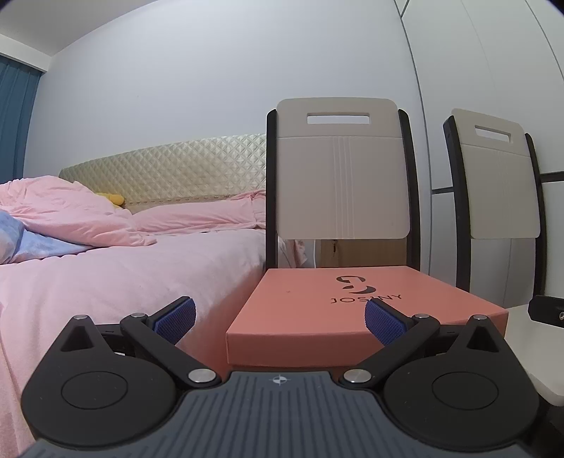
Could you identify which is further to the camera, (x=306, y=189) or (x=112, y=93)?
(x=112, y=93)

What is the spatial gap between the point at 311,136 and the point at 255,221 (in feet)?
1.525

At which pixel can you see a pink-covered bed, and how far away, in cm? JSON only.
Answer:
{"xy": [123, 268], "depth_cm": 28.6}

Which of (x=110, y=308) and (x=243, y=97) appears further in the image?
(x=243, y=97)

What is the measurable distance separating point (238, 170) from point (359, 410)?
1351mm

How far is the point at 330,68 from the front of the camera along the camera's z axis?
1.323m

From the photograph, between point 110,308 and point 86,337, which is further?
point 110,308

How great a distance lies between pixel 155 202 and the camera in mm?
1348

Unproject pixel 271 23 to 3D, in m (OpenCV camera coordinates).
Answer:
(-0.061, -1.421, 1.337)

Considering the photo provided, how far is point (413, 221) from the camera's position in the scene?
0.505 meters

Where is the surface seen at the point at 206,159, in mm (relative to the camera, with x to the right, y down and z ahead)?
(-394, -412, 1329)

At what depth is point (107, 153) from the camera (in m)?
1.490

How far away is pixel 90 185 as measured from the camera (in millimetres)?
1437

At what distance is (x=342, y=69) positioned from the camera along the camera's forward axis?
1.316 m

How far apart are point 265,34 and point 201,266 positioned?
5.489 ft

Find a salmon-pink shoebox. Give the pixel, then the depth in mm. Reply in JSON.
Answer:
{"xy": [338, 310], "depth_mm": 262}

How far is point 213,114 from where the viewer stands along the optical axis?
1402 mm

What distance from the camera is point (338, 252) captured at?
959 millimetres

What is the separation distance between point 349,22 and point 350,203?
5.164 ft
